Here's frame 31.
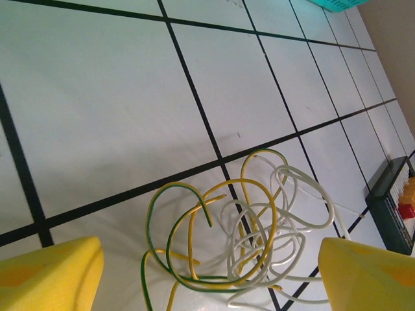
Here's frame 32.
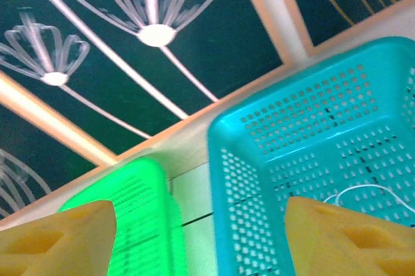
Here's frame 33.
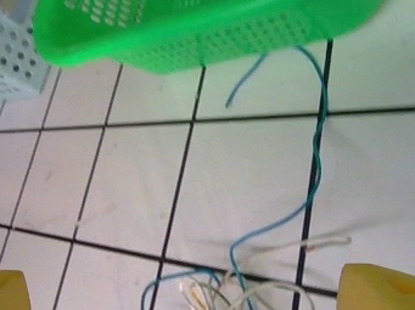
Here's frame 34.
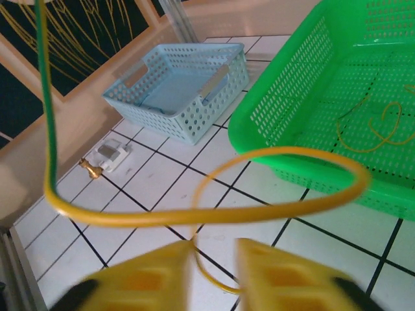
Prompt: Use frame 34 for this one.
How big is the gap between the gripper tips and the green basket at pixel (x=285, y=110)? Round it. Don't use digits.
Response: Thirty-three centimetres

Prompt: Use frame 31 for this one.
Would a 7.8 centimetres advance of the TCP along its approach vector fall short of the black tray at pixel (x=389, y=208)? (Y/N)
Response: Y

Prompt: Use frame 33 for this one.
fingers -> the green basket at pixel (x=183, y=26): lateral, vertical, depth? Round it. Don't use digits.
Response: Right zero centimetres / up zero centimetres / forward eighteen centimetres

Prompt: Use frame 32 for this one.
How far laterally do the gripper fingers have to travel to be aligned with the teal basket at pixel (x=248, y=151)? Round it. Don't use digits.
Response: Right eight centimetres

